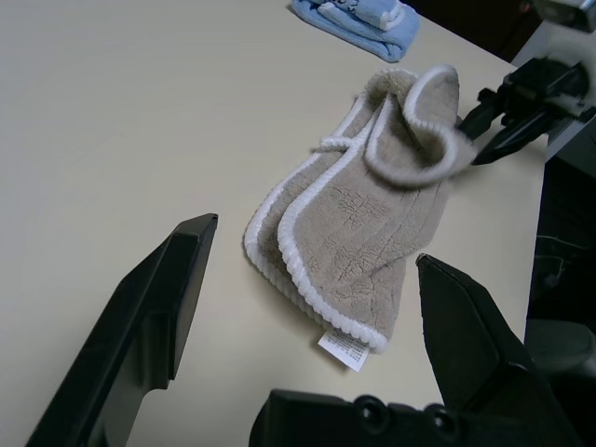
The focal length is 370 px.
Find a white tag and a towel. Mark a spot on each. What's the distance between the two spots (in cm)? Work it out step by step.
White tag: at (348, 349), depth ≈ 22.0 cm
Towel: at (389, 46), depth ≈ 51.0 cm
Gap across the image ≈ 33.9 cm
Depth gap = 51.0 − 22.0 = 29.0 cm
Distance = √(gap across the image² + depth gap²) = √(33.9² + 29.0²) = 44.6 cm
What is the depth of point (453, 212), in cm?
33.8
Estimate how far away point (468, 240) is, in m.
0.320
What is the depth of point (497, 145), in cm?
33.2
